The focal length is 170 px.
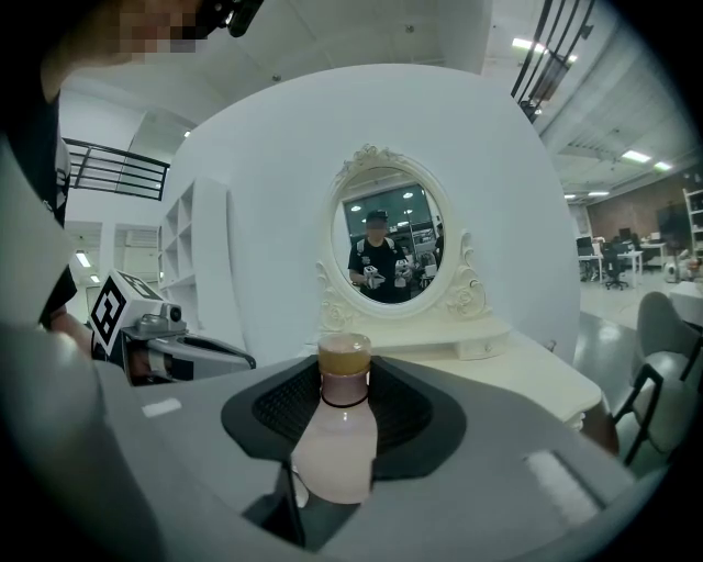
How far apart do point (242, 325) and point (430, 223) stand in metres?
1.21

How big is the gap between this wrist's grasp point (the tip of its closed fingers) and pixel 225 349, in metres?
0.12

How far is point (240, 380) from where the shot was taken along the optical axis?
0.06 m

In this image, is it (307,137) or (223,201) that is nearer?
(307,137)

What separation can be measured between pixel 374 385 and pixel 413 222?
0.63 m

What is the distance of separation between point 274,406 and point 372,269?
0.63 meters

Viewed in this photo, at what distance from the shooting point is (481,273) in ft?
1.65

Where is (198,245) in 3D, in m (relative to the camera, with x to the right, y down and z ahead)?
(-0.884, -0.189, 0.753)

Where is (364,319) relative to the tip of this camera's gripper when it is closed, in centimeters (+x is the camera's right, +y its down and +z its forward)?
(6.1, 11.8, 55.1)

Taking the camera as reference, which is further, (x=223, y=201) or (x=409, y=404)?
(x=223, y=201)

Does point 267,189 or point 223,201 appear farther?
point 223,201

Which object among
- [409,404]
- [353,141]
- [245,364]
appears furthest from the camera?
[353,141]

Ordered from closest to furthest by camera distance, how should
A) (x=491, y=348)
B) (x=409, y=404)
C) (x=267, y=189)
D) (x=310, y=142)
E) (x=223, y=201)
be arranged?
(x=409, y=404)
(x=491, y=348)
(x=310, y=142)
(x=267, y=189)
(x=223, y=201)

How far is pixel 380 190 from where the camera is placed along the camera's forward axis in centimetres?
63.1

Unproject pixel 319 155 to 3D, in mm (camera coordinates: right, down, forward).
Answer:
(-151, -586, 681)

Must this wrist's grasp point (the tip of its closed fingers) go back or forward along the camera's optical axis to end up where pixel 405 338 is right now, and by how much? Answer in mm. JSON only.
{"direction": "forward", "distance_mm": 420}

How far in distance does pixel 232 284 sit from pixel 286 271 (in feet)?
1.56

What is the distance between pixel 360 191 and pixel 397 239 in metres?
0.26

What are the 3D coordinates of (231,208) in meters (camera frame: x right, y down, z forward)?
(-0.826, -0.484, 0.953)

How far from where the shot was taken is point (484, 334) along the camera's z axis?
1.338ft

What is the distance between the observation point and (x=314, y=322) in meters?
0.76

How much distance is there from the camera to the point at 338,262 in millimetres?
706

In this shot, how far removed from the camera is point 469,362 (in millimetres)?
419

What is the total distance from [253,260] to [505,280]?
121.7 cm

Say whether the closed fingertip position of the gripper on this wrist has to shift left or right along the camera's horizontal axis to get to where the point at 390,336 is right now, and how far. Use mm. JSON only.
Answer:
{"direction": "right", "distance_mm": 149}

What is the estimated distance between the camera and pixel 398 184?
1.985ft

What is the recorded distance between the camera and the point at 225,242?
934mm
